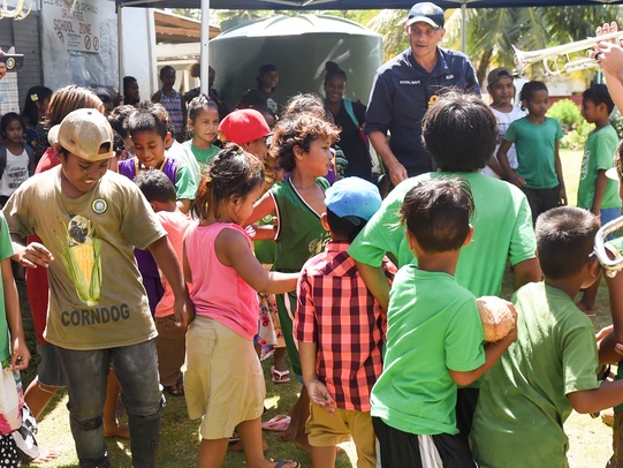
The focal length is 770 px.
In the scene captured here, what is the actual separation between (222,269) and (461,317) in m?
1.21

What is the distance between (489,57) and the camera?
22.2m

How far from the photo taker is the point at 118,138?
4.56m

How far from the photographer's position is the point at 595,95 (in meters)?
6.52

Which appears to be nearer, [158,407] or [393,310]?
[393,310]

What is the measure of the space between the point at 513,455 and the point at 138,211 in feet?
5.52

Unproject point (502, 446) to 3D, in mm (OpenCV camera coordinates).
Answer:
(556, 625, 2402)

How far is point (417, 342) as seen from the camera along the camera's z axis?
2.38 m

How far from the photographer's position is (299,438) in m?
3.86

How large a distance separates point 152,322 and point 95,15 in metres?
6.40

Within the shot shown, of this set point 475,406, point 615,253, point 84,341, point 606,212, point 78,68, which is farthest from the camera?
point 78,68

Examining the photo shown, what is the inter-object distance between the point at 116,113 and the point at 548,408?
3638mm

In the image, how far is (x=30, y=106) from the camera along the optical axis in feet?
21.2

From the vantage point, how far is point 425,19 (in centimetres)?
450

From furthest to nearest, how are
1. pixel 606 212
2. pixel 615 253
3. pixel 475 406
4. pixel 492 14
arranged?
pixel 492 14, pixel 606 212, pixel 475 406, pixel 615 253

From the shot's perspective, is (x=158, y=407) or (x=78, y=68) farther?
(x=78, y=68)

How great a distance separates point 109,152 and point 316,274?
96 centimetres

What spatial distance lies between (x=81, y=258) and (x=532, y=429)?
1.81 metres

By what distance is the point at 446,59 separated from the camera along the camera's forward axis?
4.69 m

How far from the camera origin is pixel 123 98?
8.39 meters

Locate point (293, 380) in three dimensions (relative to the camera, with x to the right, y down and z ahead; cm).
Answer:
(-12, 89, 475)

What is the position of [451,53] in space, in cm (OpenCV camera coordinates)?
(83, -108, 467)
